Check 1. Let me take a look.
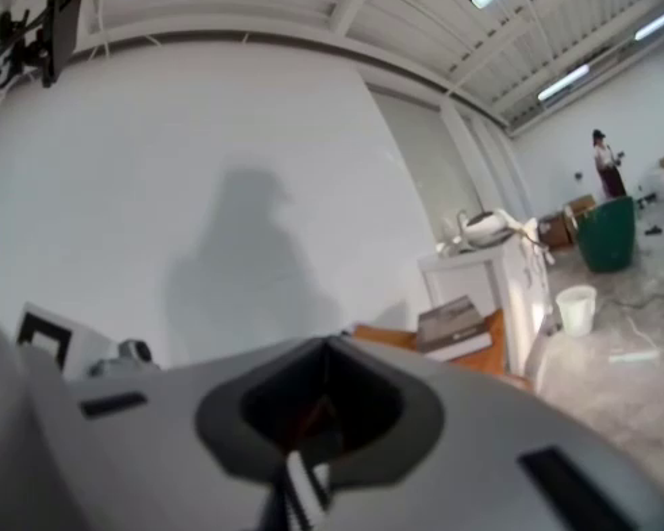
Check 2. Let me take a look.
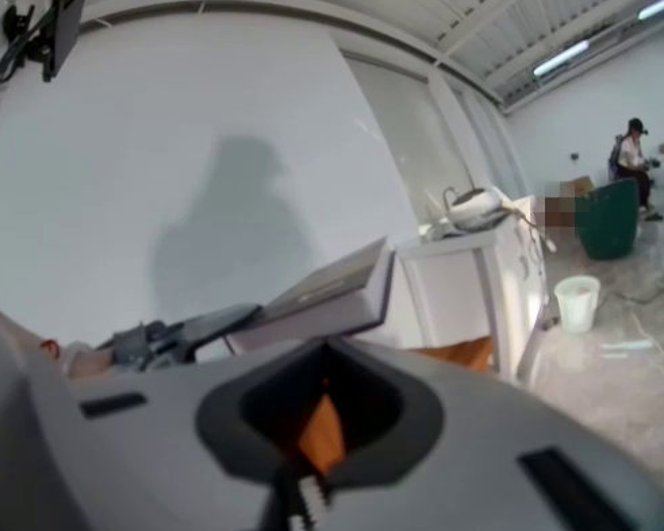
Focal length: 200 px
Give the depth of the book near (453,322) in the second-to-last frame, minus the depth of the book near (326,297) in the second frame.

30.1 centimeters

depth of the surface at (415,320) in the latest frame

108.0 centimeters

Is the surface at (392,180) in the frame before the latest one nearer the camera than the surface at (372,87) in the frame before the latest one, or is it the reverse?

the surface at (392,180) in the frame before the latest one

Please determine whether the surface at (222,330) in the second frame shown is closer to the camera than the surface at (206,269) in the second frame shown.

yep

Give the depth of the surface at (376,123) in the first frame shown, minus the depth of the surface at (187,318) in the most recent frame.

67.6 centimeters

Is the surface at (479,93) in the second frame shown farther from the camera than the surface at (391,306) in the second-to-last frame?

yep

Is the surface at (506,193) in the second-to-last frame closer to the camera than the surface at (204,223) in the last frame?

nope

